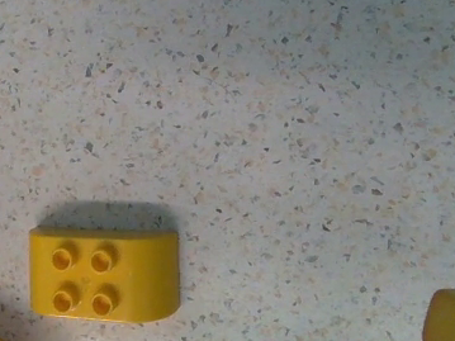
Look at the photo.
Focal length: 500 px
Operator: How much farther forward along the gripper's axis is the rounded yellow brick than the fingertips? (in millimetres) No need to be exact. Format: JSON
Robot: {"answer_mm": 75}
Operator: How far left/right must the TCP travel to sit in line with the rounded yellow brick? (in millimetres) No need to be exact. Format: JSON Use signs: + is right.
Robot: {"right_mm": -26}
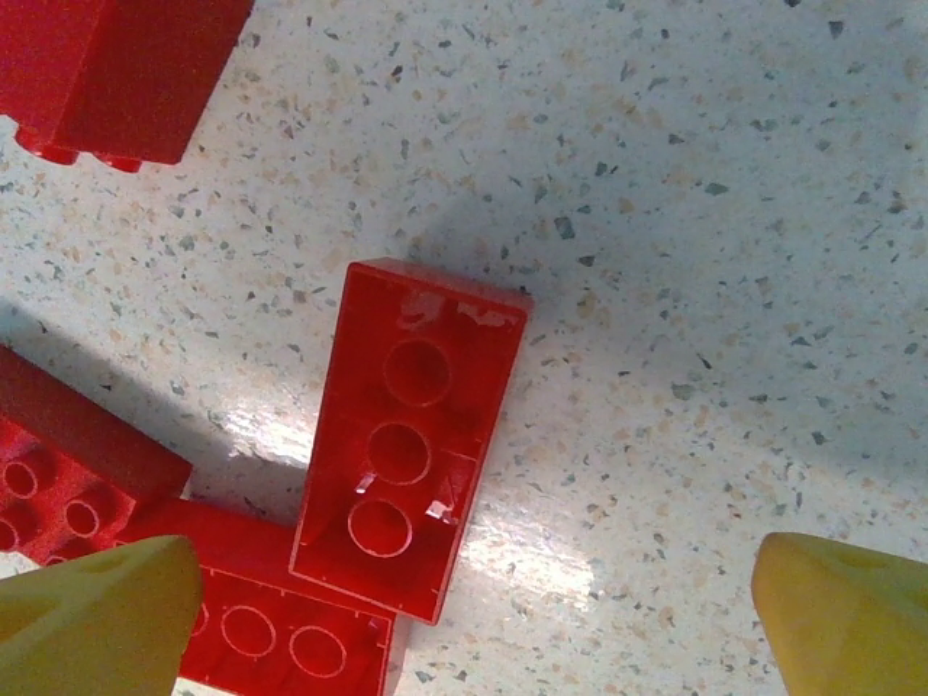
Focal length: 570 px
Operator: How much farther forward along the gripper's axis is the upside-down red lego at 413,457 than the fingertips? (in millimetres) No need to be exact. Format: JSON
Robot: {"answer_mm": 17}
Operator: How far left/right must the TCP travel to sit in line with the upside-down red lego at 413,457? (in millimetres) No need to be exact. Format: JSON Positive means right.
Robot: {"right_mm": -11}
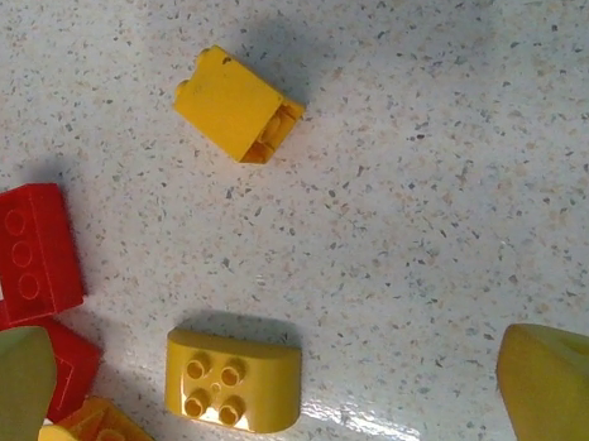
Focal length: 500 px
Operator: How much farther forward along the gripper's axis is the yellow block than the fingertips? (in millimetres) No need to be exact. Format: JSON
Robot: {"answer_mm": 117}
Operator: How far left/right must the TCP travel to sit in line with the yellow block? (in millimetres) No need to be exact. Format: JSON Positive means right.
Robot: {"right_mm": -13}
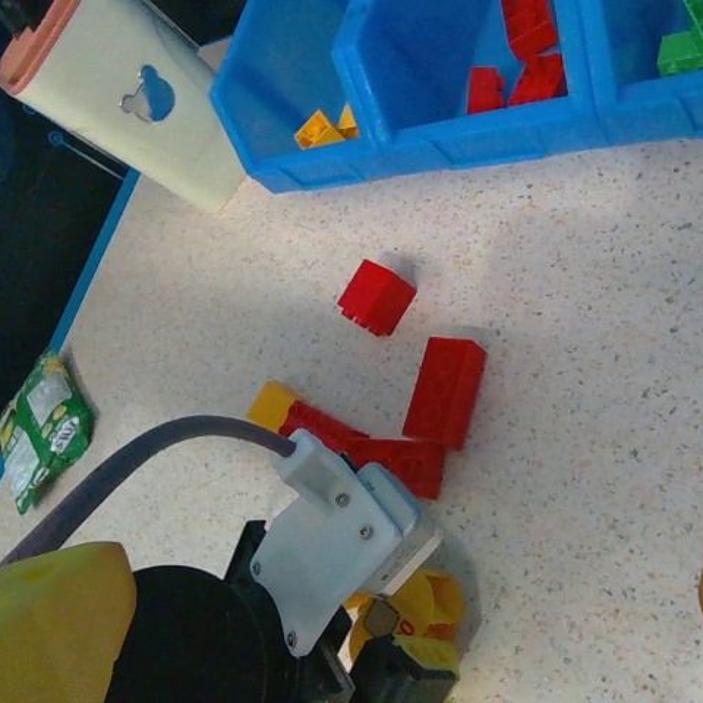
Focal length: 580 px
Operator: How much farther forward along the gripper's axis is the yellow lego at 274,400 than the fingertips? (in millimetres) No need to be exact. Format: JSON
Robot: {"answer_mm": 292}
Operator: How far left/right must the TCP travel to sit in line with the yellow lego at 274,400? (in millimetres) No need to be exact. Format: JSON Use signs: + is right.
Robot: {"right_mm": -99}
